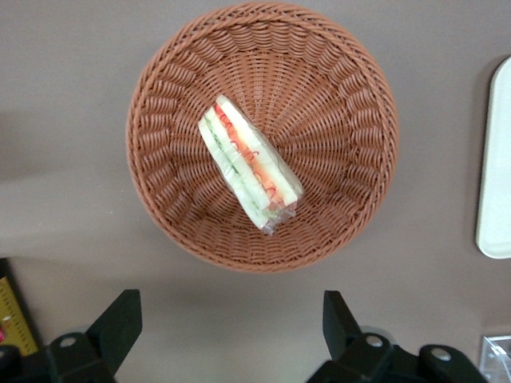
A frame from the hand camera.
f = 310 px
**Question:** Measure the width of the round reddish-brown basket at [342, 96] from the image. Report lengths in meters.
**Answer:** About 0.289 meters.

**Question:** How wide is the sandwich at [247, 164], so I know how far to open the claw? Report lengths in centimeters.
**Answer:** About 5.6 centimeters.

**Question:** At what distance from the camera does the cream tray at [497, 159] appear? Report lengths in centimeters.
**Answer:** About 38.8 centimeters.

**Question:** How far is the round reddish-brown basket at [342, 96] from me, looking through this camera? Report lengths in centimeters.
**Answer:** About 35.1 centimeters.

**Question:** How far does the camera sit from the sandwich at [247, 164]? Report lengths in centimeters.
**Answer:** About 29.5 centimeters.

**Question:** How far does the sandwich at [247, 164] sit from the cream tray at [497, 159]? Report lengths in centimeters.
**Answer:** About 32.6 centimeters.

